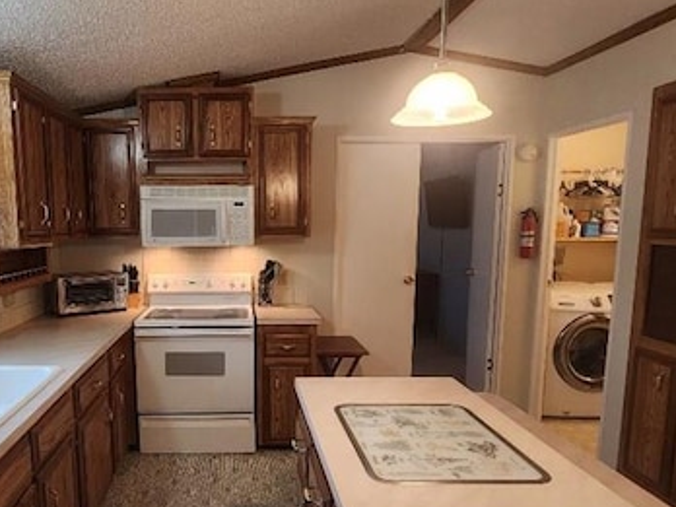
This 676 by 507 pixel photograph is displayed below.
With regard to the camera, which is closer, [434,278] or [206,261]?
[206,261]

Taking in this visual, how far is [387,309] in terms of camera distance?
3.86m

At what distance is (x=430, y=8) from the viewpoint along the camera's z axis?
10.1 feet

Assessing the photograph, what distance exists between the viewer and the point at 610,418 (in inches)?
126

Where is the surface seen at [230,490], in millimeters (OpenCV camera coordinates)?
(-587, 1272, 2623)

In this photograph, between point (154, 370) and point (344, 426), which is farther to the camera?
point (154, 370)

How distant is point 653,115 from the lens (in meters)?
2.95

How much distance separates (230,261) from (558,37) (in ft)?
7.73

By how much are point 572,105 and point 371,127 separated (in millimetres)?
1215

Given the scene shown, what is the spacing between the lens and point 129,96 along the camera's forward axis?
333cm

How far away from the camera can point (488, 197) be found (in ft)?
13.5

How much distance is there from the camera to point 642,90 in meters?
3.07

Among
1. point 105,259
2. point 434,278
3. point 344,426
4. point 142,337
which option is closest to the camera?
point 344,426

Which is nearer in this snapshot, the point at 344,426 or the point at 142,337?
the point at 344,426

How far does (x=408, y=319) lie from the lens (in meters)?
3.89

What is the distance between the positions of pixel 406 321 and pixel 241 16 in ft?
7.65

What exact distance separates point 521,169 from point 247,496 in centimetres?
286

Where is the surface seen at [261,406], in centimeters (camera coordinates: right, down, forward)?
(-49, 95, 311)

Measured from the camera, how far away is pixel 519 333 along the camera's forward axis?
4.03 metres

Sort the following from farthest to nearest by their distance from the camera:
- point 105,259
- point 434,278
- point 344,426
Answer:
point 434,278 → point 105,259 → point 344,426

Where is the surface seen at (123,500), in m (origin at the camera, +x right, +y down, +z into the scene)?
(-1.11, 1.27, 2.41)

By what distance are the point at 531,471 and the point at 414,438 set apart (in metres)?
0.28

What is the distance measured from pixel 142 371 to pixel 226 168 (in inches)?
54.8
